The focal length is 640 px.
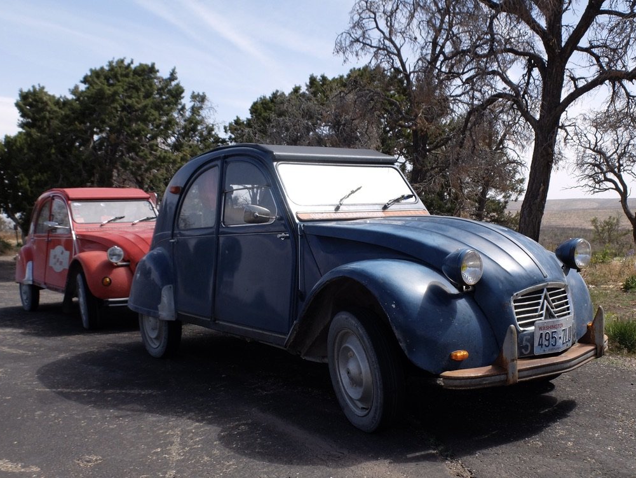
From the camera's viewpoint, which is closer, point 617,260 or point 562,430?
point 562,430

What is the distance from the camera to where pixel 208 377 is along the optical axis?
5515mm

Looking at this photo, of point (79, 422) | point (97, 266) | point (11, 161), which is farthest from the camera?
point (11, 161)

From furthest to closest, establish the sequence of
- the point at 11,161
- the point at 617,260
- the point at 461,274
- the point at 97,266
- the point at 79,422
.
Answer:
the point at 11,161
the point at 617,260
the point at 97,266
the point at 79,422
the point at 461,274

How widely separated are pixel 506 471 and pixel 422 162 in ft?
58.2

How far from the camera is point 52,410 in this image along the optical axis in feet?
15.4

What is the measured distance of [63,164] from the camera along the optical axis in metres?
20.8

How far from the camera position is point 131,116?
2087cm

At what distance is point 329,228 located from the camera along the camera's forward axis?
444 centimetres

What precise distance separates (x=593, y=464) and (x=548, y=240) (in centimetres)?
2582

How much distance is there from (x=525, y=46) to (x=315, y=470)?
1296 centimetres

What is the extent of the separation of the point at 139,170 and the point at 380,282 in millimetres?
18531

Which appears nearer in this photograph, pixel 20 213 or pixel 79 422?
pixel 79 422

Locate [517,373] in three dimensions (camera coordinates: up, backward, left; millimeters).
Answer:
(-747, -3549, -1111)

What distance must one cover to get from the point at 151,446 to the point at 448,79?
41.7ft

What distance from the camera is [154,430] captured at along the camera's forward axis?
418 cm

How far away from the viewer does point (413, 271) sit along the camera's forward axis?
3785mm

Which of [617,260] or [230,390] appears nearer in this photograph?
[230,390]

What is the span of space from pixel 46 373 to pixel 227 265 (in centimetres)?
211

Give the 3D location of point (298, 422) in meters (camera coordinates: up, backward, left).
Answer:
(-1.20, -4.19, 0.12)

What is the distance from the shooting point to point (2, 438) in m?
4.16

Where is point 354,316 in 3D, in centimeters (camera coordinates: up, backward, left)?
(-47, -388, -22)

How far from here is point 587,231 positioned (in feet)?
134
